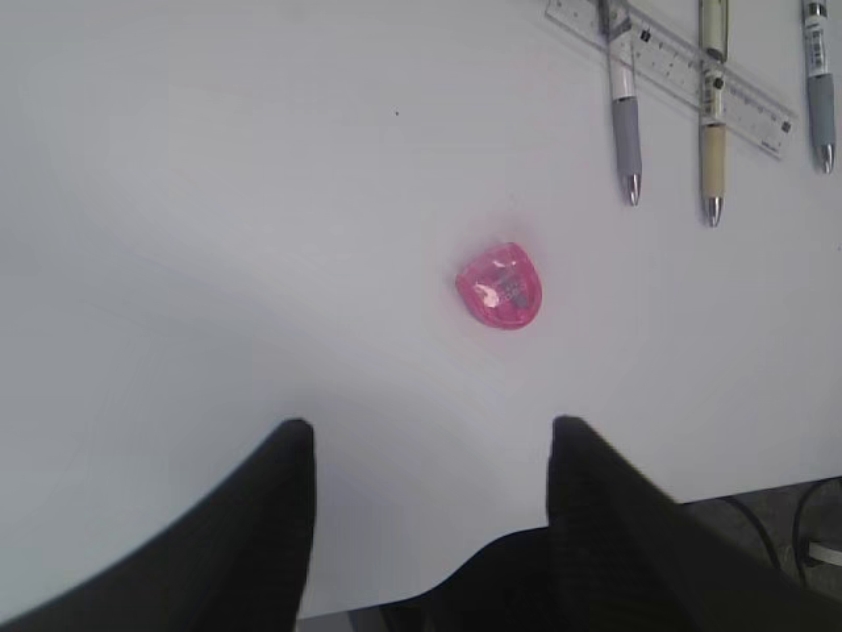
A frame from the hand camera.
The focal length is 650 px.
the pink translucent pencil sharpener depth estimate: 31.7 cm
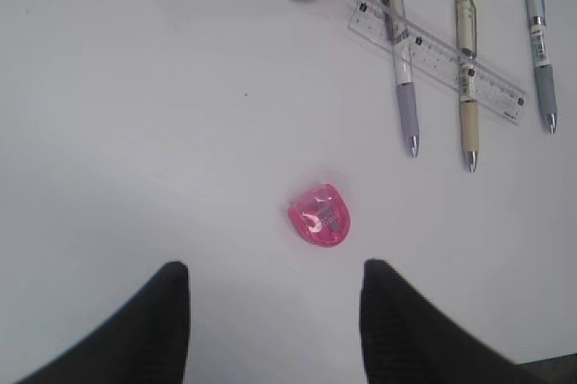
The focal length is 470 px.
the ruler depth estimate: 36.6 cm
